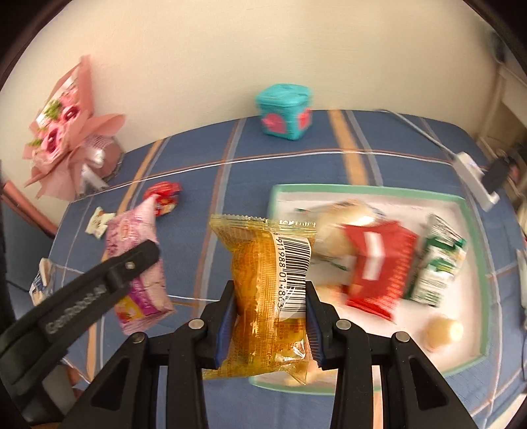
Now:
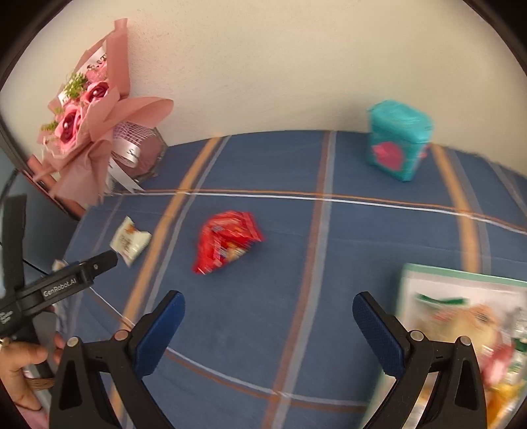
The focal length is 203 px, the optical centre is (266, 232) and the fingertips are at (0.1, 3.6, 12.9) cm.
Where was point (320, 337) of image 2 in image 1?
[222, 250]
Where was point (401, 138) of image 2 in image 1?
[276, 107]
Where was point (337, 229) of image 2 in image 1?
[234, 179]
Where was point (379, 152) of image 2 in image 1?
[268, 123]
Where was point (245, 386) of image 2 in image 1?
[176, 299]
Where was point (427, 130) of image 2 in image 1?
[300, 96]
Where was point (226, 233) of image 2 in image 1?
[162, 196]
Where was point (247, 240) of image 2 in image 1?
[175, 197]
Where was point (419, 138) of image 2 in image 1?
[289, 102]
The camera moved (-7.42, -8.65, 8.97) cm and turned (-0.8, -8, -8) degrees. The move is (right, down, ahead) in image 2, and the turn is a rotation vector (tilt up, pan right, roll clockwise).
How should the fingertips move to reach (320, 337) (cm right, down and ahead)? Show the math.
In image 1: (222, 250)
Lens distortion: too large to triangulate
Depth by eye ≈ 17.0 cm
Right of the camera ≈ 5.1 cm
Down from the camera ≈ 10.0 cm
From the fingertips = (right, down, depth) − fingertips = (5.1, 10.0, 17.0) − (0.1, 3.6, 12.9) = (5.0, 6.4, 4.1) cm
Between the fingers? no
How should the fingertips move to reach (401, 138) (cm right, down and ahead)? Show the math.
In image 1: (276, 107)
Lens distortion: too large to triangulate
Depth by eye ≈ 18.0 cm
Right of the camera ≈ 15.7 cm
Down from the camera ≈ -11.0 cm
From the fingertips = (right, down, depth) − fingertips = (15.7, -11.0, 18.0) − (0.1, 3.6, 12.9) = (15.6, -14.6, 5.1) cm
Between the fingers? no
